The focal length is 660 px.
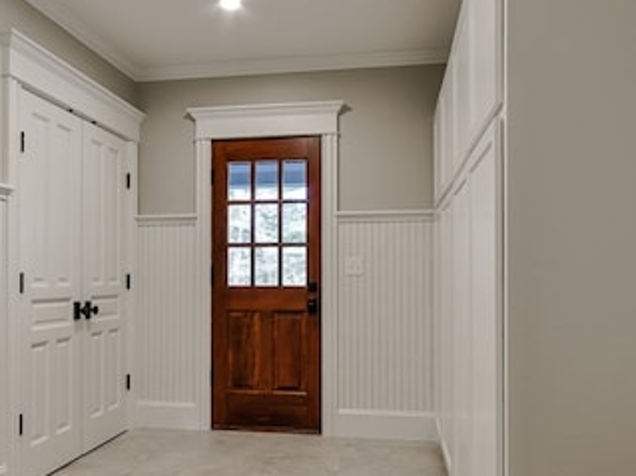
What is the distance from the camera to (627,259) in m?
1.70

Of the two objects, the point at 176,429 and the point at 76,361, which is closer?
the point at 76,361

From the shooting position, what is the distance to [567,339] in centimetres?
171

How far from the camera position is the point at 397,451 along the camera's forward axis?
4.15 metres

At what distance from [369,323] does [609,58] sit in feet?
9.84

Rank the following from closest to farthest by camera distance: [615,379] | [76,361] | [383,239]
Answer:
[615,379], [76,361], [383,239]

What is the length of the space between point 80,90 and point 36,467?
2.14 metres

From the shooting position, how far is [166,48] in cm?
435

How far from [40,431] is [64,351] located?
47cm

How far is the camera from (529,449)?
1703mm

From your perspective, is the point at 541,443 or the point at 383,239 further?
the point at 383,239

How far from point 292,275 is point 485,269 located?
8.69ft

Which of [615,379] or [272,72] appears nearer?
[615,379]

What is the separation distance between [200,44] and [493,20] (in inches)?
109

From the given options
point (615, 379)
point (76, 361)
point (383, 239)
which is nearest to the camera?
point (615, 379)

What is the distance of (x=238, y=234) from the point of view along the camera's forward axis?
466 centimetres

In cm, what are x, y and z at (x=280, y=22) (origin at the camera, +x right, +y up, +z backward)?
(-24, 129, -397)

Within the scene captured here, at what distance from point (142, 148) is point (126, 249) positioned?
774mm

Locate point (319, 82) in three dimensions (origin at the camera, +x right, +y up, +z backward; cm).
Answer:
(0, 109, -465)

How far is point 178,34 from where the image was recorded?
4111mm

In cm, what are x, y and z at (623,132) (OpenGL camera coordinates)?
(75, 26, -172)

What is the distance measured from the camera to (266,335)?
461 cm

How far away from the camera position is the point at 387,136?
4578 millimetres
